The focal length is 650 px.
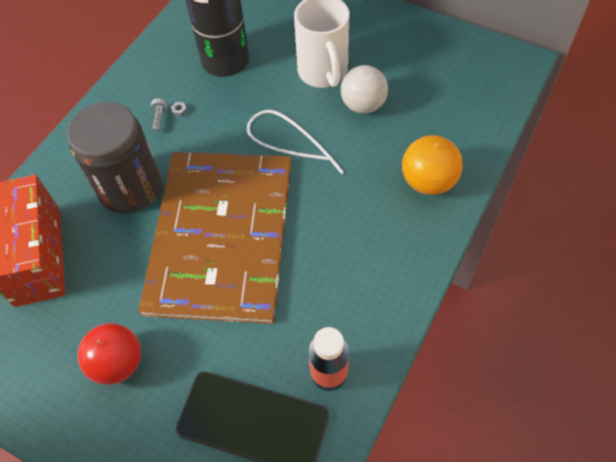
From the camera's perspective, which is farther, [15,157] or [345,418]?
[15,157]

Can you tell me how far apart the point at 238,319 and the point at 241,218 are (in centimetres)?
13.7

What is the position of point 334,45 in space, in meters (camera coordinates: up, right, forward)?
(0.255, 0.036, 0.900)

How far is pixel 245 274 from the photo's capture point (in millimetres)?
816

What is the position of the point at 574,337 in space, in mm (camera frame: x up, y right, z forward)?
(-276, 690, 1695)

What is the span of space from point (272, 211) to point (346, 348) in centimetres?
24.0

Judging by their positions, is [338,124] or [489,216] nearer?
[338,124]

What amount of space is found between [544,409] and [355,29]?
1072 millimetres

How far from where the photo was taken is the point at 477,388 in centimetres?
163.7

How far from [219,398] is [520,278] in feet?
4.079

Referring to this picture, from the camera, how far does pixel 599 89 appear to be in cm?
210.5

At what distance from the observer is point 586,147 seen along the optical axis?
1.993 m

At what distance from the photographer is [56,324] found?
0.804 m

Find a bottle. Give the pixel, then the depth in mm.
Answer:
(328, 359), 676 mm

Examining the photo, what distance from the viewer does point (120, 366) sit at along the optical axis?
723 millimetres

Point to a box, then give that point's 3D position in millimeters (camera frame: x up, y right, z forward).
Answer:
[30,243], at (-14, -326, 768)

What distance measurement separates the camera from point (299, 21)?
93.9 cm

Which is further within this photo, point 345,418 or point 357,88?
point 357,88

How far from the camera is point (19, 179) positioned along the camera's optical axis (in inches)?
32.07
